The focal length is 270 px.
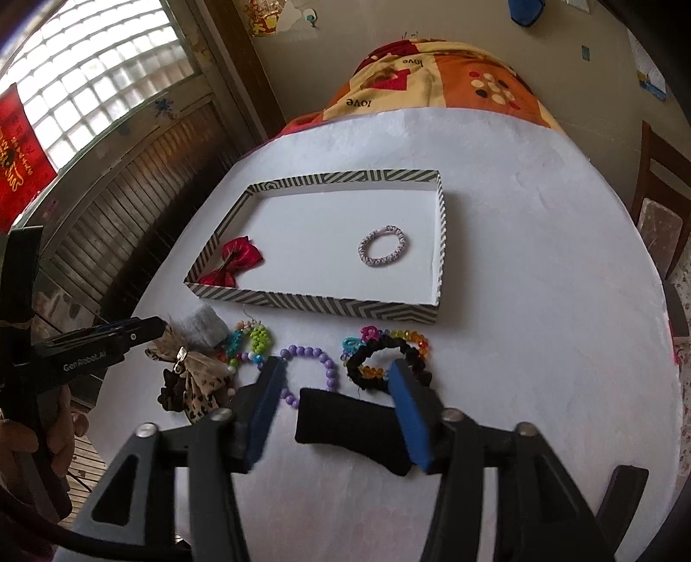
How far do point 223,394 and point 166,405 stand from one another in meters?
0.081

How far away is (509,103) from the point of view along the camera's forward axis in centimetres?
34.9

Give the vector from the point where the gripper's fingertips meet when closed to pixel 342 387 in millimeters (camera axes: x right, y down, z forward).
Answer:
(6, 49, 107)

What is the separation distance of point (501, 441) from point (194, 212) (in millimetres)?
752

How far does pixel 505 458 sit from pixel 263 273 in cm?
33.5

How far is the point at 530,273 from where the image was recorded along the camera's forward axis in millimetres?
243

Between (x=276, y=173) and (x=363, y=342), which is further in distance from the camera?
(x=276, y=173)

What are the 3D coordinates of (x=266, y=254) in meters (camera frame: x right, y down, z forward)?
(-0.097, -0.058, 0.367)

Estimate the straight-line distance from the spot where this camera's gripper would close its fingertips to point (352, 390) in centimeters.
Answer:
11.6

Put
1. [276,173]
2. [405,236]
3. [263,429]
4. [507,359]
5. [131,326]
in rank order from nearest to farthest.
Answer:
[263,429] → [131,326] → [507,359] → [405,236] → [276,173]

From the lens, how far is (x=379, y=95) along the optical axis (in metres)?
0.444

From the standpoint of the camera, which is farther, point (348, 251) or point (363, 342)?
point (348, 251)

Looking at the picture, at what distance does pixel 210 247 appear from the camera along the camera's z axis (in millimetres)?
374

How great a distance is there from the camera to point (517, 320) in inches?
8.69

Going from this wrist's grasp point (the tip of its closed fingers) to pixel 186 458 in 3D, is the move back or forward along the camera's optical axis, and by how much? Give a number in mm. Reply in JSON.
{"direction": "back", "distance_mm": 68}

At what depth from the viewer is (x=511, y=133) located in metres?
0.331

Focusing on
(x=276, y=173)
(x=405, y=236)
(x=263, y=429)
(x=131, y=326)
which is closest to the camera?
(x=263, y=429)

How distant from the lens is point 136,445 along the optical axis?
0.180 ft

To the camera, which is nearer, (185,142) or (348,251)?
(348,251)

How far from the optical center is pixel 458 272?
0.889ft

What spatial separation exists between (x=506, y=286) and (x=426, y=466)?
0.812 ft

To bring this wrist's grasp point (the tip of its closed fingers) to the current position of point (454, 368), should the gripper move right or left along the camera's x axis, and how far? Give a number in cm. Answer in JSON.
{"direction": "right", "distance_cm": 10.8}

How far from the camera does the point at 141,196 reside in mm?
461

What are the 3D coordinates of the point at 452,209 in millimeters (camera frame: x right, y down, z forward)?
(163, -118, 326)

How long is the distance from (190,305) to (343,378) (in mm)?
261

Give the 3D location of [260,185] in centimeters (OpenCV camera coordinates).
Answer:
(-13.3, -19.9, 43.8)
